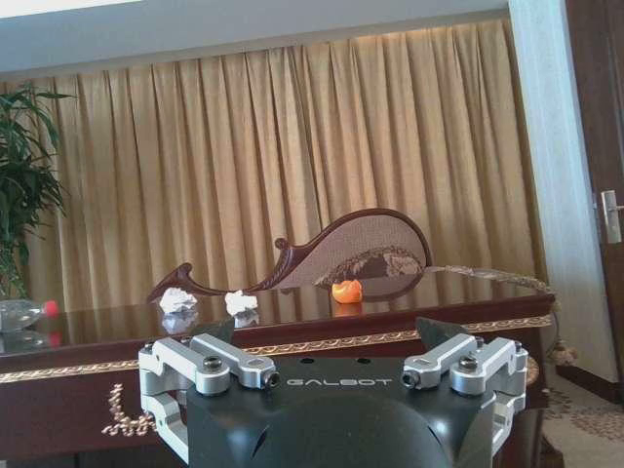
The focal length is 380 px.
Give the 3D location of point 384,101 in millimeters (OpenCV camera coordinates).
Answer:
(530, -941, 2665)

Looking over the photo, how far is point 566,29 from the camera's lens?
1.77 metres

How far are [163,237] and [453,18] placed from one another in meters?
2.52

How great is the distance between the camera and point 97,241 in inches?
104.96

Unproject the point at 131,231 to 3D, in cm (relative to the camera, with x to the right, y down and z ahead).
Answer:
(-125.0, -3.2, 267.0)

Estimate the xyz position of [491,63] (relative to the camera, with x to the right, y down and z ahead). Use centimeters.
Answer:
(129.1, -121.7, 267.3)

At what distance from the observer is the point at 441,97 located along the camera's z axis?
105.35 inches

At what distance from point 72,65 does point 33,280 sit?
1511 mm

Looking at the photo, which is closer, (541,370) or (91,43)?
(541,370)

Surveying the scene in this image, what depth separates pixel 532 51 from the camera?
2.08m

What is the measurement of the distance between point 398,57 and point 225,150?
138.1cm

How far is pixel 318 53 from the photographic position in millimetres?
2690

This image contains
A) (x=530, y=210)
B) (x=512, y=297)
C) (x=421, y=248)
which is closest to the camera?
(x=512, y=297)

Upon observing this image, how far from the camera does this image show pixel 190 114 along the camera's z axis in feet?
8.79

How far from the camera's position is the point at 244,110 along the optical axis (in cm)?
267.3

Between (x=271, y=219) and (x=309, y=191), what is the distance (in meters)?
0.32

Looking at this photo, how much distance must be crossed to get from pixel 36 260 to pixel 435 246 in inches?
109.62

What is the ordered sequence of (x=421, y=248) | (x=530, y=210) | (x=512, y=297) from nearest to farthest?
(x=512, y=297)
(x=421, y=248)
(x=530, y=210)

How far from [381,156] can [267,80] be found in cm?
95.8

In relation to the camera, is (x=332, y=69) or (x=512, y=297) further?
(x=332, y=69)

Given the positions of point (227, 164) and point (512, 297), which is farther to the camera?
point (227, 164)

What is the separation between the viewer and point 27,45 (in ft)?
7.15

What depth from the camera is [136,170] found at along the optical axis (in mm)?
2676
